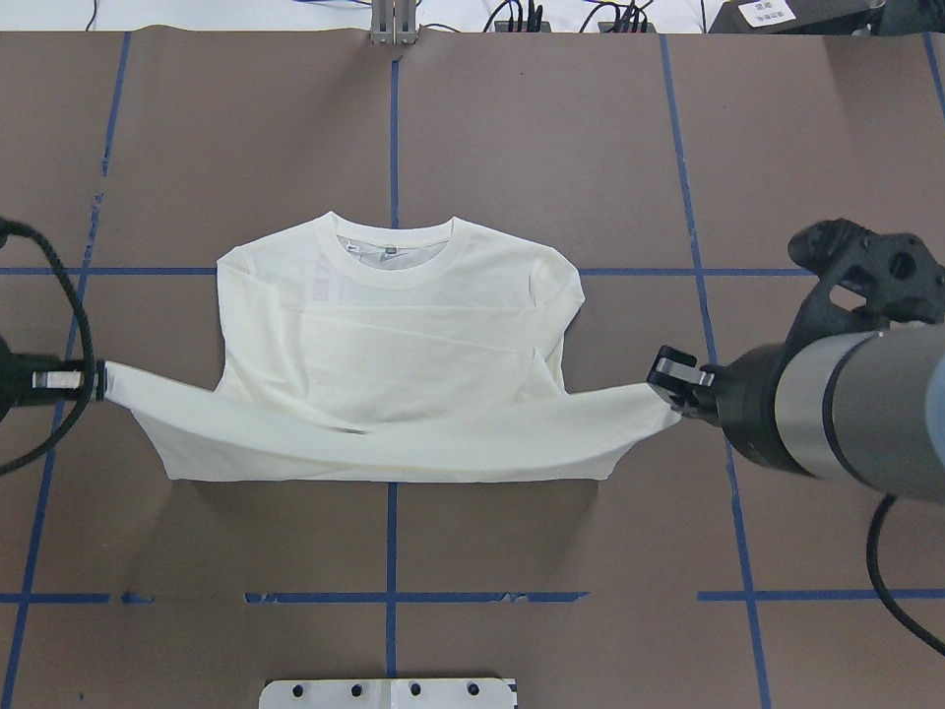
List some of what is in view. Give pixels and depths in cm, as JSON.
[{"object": "aluminium frame post", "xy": [393, 23], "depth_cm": 99.1}]
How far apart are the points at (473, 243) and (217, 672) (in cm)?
58.9
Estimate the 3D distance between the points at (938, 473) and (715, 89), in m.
0.908
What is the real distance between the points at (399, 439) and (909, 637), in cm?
60.7
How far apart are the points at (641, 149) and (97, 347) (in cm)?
77.9
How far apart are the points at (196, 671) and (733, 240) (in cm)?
84.4
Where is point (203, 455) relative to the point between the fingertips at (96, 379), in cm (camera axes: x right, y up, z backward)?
3.1, -8.4, -16.9
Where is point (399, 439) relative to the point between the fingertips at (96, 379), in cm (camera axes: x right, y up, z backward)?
23.2, -6.0, -11.0
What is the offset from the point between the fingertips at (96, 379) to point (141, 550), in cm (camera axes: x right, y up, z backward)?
-5.7, -20.0, -23.4
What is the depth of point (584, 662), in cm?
73.4
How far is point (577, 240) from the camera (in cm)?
91.7
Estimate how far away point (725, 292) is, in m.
0.894
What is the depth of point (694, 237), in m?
0.924
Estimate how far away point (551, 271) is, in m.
0.896
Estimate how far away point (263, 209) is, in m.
0.932
